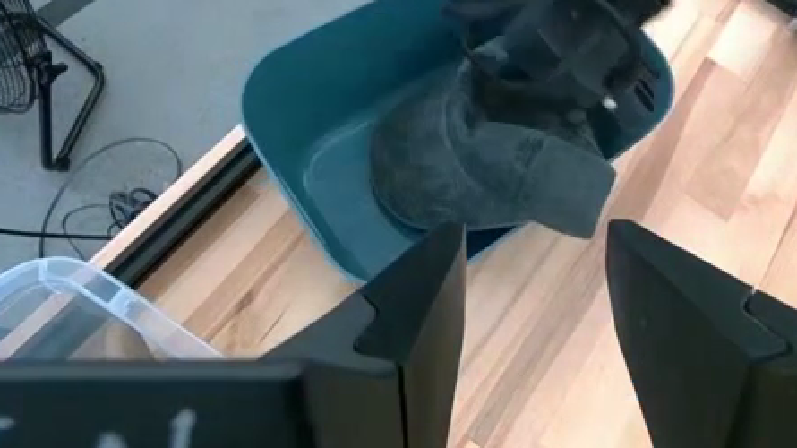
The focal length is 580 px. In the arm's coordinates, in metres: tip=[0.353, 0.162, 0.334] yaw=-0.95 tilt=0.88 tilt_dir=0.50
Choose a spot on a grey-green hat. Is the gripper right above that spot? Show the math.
Grey-green hat: pixel (466, 162)
Where the gripper would land: (431, 419)
Offset right in the picture ≈ 0.008 m
Offset up in the picture ≈ 0.139 m
Picture right, in the arm's axes = (cos(yaw), sin(yaw)) = (cos(-0.95), sin(-0.95)) = (0.582, -0.813)
Picture up, in the arm's axes = (-sin(yaw), cos(yaw)) = (0.813, 0.582)
Move = offset right × picture right + offset up × picture up = 0.008 × (0.582, -0.813) + 0.139 × (0.813, 0.582) = (0.118, 0.074) m
Goal = tip + move = (0.353, 0.162) + (0.118, 0.074) = (0.471, 0.236) m
Distance to move = √(0.118² + 0.074²) = 0.139 m
Lined up (within 0.02 m)? 0.139 ≥ 0.02, so no
